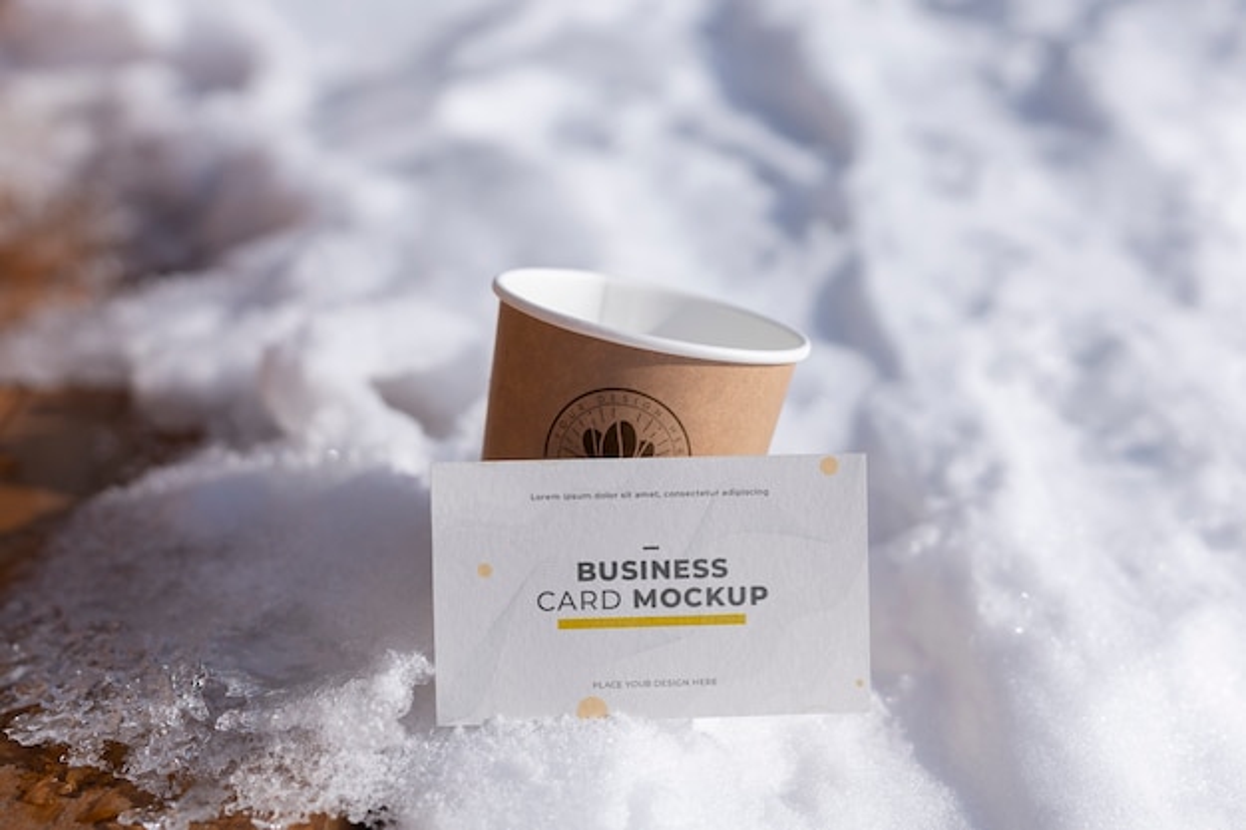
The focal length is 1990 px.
Measured from the camera, the white business card seen at 651,588 is 16.5 in away.
The kraft paper cup seen at 629,369 sits 16.8 in from the camera.
The z-distance from the camera to the cup rim is 16.6 in.
The point at 223,673 appears at a camera distance of 17.6 in.
The kraft paper cup seen at 629,369 lies at a distance from the cup rim seen at 645,341 of about 0.3 in.
The point at 717,673 appears at a camera distance of 16.6 in.
The point at 365,697 lies at roughly 16.9 in from the camera.
